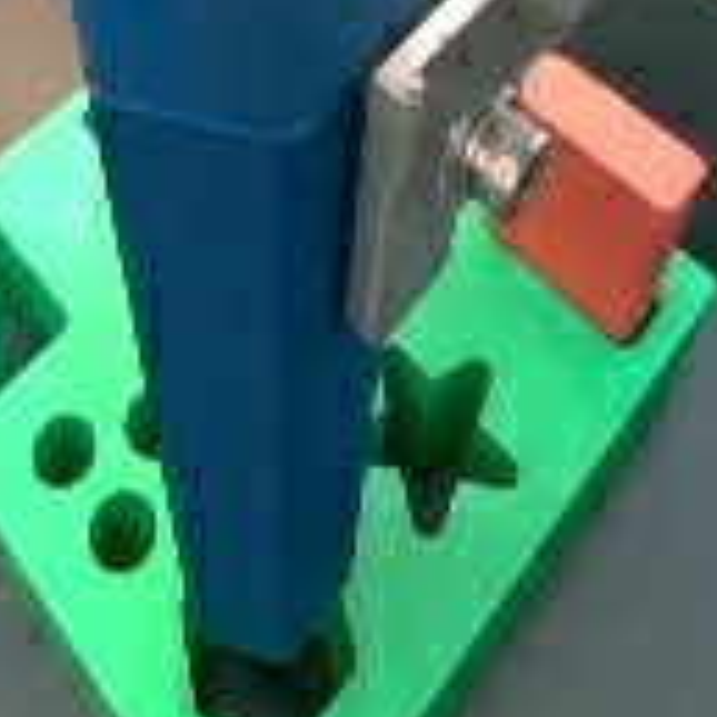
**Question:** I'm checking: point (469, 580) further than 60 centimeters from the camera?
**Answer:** Nope.

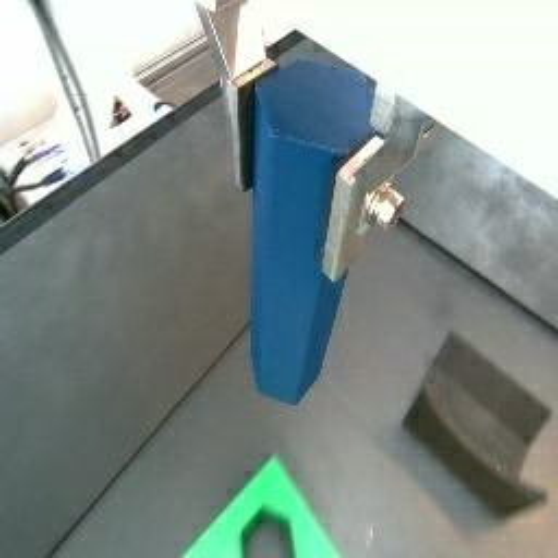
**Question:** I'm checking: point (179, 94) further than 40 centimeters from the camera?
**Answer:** Yep.

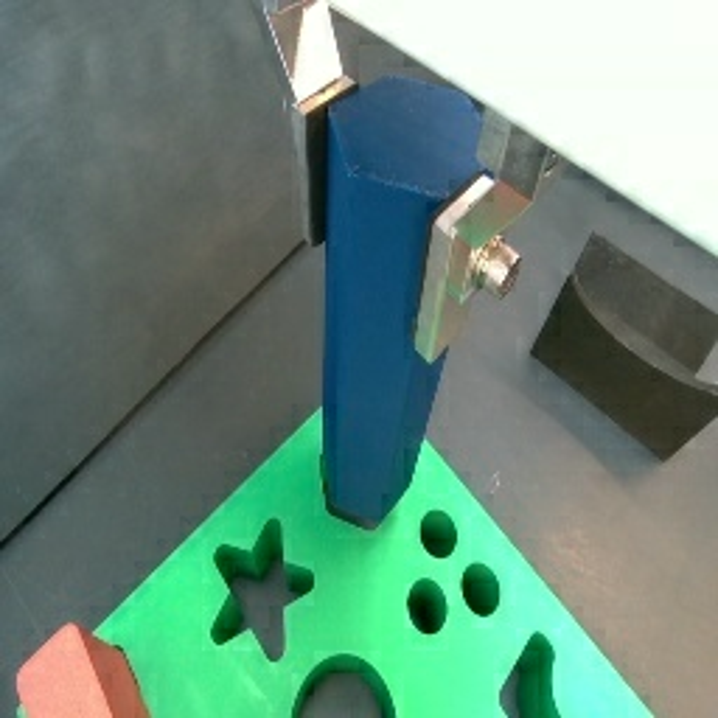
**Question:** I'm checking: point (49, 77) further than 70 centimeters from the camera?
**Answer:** Nope.

